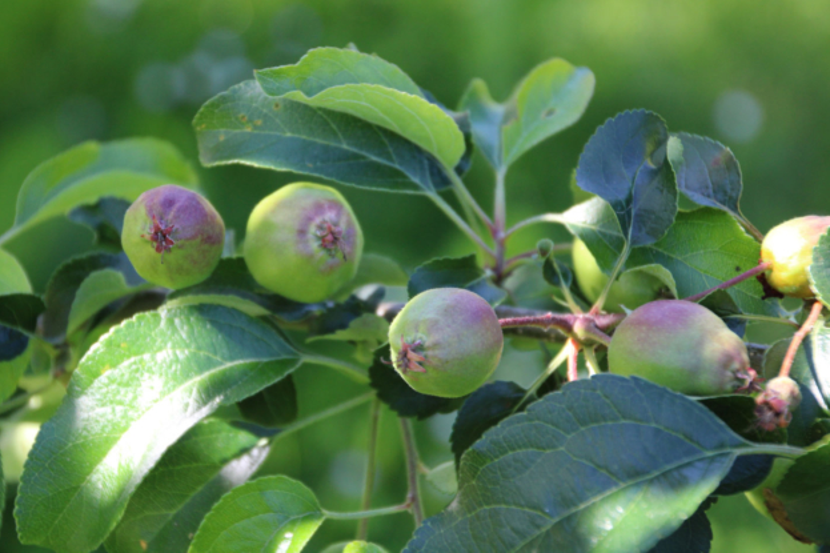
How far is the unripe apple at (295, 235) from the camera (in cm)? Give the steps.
Endpoints: (302, 181), (302, 302)
Actual size ~ 3.4 cm
Size in the image = 302 - 181 = 121 px
Focal length ~ 2150 px
Depth = focal length * actual size / size in the image = 2150 * 3.4 / 121 = 60.4 cm
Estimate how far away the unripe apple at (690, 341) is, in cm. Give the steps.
Endpoints: (613, 333), (755, 374)
Actual size ~ 3.7 cm
Size in the image = sqrt((755 - 613)**2 + (374 - 333)**2) = 148 px
Depth = focal length * actual size / size in the image = 2150 * 3.7 / 148 = 53.8 cm
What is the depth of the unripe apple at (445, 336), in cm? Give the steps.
Endpoints: (388, 342), (503, 342)
Actual size ~ 2.9 cm
Size in the image = 503 - 388 = 115 px
Depth = focal length * actual size / size in the image = 2150 * 2.9 / 115 = 54.2 cm
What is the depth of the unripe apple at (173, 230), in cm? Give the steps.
Endpoints: (171, 184), (171, 290)
Actual size ~ 2.9 cm
Size in the image = 290 - 184 = 106 px
Depth = focal length * actual size / size in the image = 2150 * 2.9 / 106 = 58.8 cm
